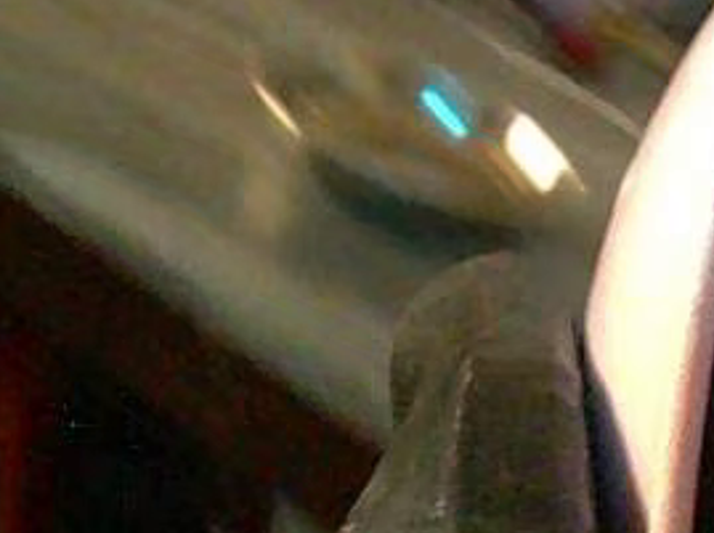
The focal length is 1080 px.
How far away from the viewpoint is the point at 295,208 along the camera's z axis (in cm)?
41.0

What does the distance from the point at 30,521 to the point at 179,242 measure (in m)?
0.627

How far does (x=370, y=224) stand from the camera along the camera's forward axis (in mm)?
414

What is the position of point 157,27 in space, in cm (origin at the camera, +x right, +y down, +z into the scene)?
(-9.4, -11.4, 52.6)

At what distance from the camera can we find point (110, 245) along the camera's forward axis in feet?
1.246

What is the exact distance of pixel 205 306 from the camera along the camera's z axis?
364mm

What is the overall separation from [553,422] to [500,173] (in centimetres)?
40.1

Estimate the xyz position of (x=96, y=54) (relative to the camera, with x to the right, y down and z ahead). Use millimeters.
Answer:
(-111, -92, 480)

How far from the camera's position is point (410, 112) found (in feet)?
1.612

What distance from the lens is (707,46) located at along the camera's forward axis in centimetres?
7.4

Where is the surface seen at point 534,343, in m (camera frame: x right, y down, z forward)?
(0.012, 0.005, 0.071)

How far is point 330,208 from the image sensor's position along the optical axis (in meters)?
0.418

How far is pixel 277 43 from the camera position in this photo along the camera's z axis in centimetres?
55.9

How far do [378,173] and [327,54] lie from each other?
3.79 inches

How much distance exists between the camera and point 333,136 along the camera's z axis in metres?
0.436
